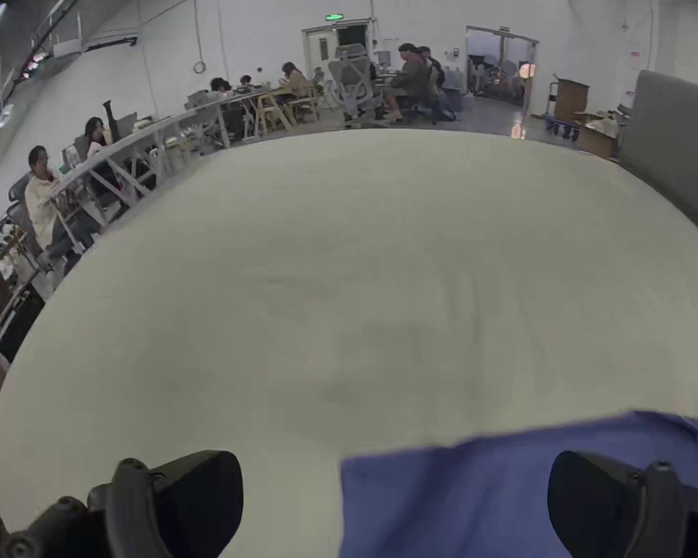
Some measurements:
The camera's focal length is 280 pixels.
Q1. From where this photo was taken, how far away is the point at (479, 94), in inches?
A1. about 207.0 inches

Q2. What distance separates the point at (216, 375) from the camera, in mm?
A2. about 254 millimeters

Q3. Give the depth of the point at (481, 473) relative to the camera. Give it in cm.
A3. about 14.7 centimeters

